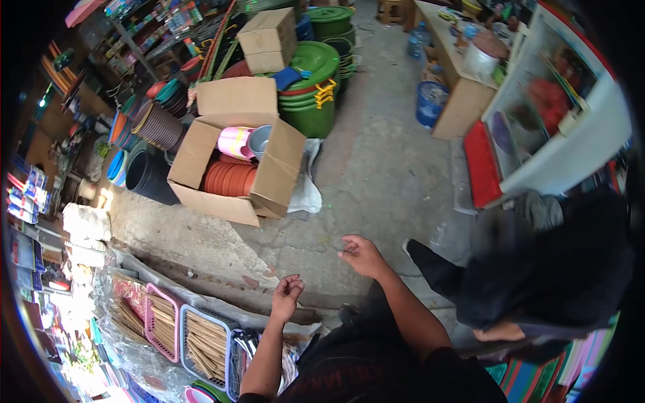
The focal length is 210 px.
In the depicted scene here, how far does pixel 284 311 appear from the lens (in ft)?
1.392

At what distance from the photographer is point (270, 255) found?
1.325 meters

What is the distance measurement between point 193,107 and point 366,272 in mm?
1632

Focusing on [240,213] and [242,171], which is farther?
[242,171]

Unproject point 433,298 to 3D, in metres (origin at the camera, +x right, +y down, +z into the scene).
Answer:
(0.743, 0.643, 1.164)

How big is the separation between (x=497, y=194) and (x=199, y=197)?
1.689 metres

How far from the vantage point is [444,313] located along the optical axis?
1.095 meters

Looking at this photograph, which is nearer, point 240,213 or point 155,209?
point 240,213

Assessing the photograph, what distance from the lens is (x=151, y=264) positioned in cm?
129.6

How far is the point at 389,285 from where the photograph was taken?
1.283 ft

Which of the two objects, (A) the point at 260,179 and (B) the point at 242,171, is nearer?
(A) the point at 260,179

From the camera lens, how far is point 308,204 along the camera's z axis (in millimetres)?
1361

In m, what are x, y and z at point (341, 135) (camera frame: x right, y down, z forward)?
(0.135, -0.523, 1.525)

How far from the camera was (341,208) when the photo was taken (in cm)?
137.8

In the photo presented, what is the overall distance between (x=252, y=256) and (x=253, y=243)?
0.096 m

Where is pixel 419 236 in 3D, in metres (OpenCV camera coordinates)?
(0.625, 0.214, 1.250)

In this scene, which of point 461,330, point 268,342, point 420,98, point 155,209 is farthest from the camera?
point 155,209

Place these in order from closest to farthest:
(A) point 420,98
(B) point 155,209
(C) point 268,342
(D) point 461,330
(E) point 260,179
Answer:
(C) point 268,342
(E) point 260,179
(D) point 461,330
(A) point 420,98
(B) point 155,209

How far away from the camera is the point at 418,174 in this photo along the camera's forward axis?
1.378 meters

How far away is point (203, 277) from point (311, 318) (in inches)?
34.73

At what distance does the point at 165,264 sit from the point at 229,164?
1.087 metres

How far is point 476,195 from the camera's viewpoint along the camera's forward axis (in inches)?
42.66

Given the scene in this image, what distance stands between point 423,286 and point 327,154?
1144mm
